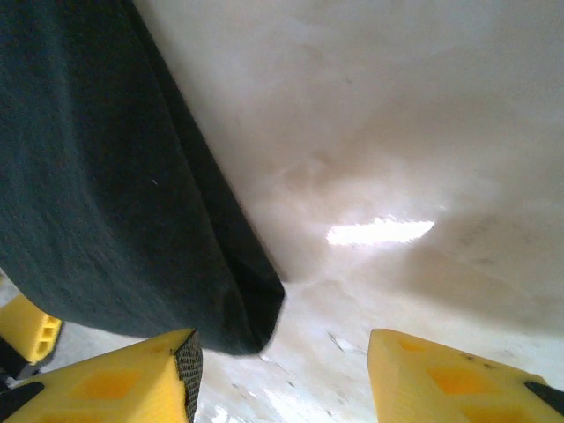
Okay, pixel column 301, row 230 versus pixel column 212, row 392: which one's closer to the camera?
pixel column 301, row 230
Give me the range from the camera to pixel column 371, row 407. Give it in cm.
13.8
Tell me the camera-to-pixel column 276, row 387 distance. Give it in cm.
17.1
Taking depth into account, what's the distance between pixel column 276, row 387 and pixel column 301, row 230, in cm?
10.3
